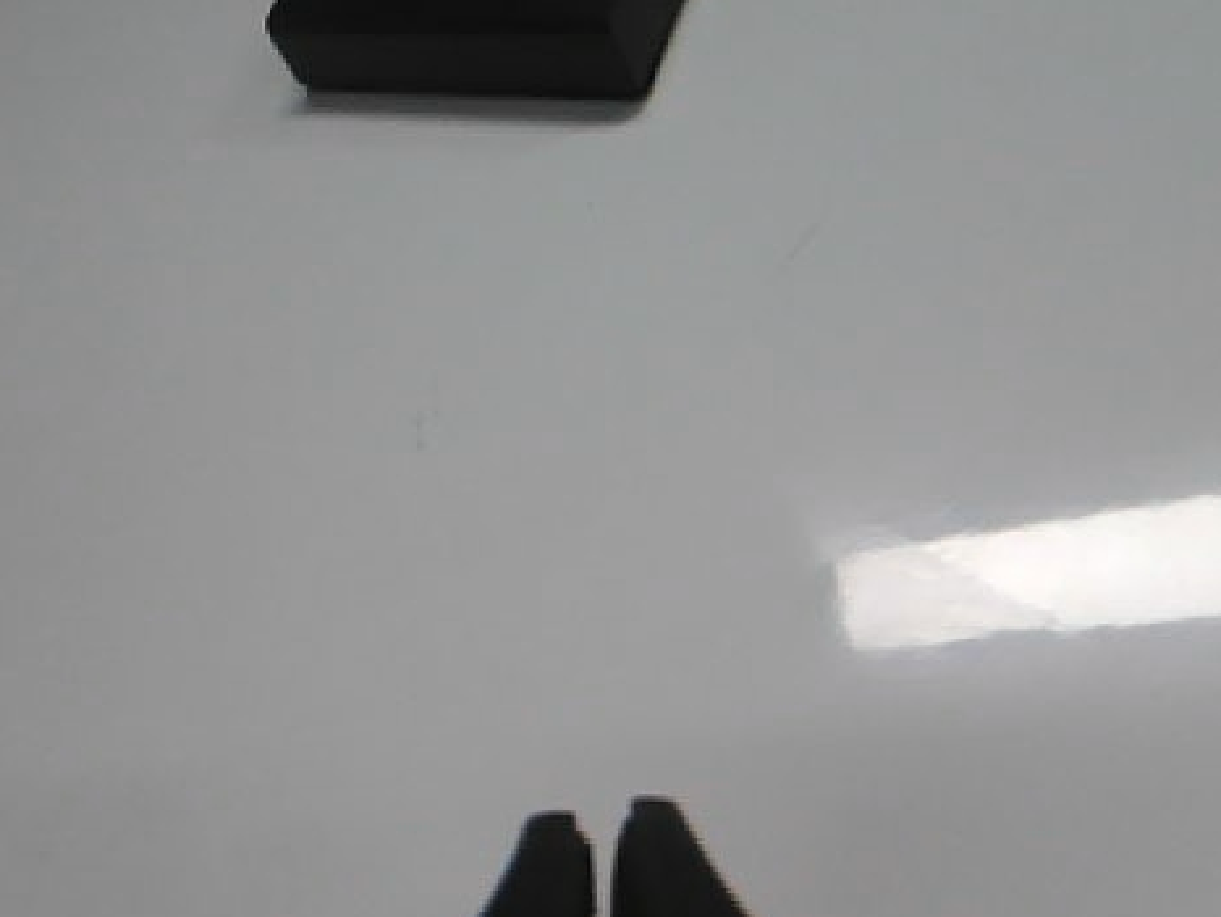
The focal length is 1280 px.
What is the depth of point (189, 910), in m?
0.306
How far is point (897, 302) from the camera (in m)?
0.319
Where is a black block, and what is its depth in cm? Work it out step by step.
Position in the image: (480, 14)
Opposite edges: (265, 31), (674, 31)
Size in pixels = 674 − 265 = 409 px
Real size ≈ 13.4 cm
Distance from the camera = focal length × real size ÷ size in pixels = 1280 × 13.4 ÷ 409 = 41.9 cm
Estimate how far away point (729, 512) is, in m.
0.309
